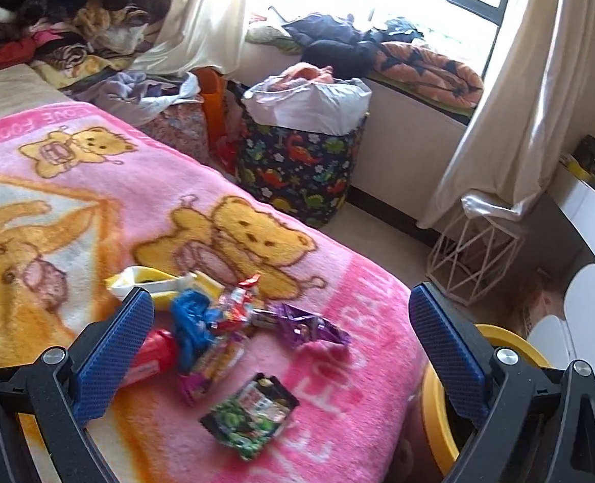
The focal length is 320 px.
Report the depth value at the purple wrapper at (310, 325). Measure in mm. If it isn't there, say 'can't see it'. 311
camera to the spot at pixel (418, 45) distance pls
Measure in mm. 1225
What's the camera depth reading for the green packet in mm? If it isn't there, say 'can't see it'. 224
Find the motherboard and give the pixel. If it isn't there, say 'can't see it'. can't see it
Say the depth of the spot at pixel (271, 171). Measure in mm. 1259
